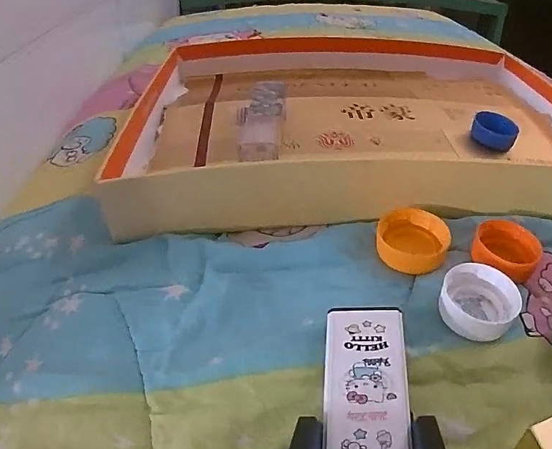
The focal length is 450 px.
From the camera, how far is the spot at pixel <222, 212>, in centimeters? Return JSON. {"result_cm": 19}
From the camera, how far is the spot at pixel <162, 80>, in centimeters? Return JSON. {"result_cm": 31}
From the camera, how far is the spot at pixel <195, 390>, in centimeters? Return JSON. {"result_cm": 13}
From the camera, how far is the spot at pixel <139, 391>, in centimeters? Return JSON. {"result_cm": 13}
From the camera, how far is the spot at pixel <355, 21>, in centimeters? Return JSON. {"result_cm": 60}
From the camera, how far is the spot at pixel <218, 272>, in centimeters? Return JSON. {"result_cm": 17}
